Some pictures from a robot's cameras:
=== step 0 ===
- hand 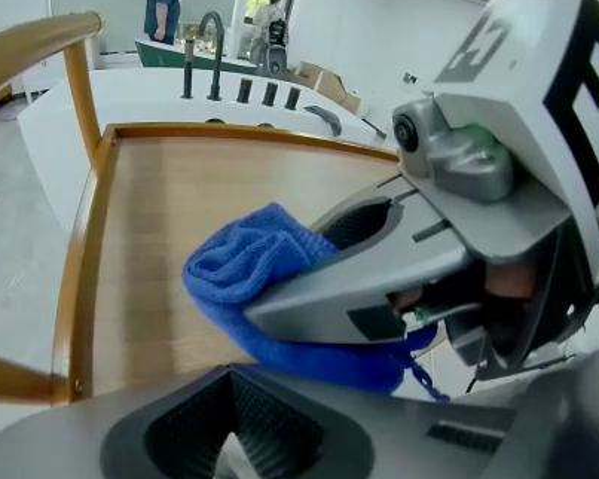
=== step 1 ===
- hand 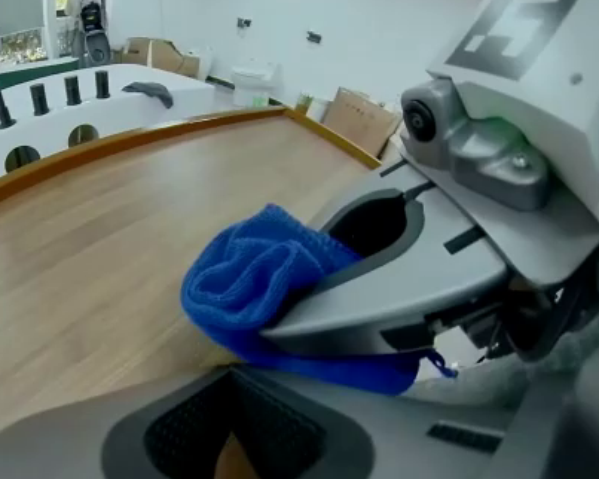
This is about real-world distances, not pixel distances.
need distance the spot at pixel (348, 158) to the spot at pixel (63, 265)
15.2 inches
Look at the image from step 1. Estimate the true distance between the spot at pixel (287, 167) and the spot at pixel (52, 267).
9.7 inches
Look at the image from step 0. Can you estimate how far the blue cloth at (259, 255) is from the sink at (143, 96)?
33.2 inches
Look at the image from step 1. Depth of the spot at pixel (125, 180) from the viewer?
5.8 inches
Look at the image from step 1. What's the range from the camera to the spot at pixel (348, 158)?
14.5 inches
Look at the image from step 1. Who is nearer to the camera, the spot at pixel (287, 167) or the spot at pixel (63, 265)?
the spot at pixel (63, 265)
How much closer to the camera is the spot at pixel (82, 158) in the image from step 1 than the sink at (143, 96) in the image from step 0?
17.5 inches
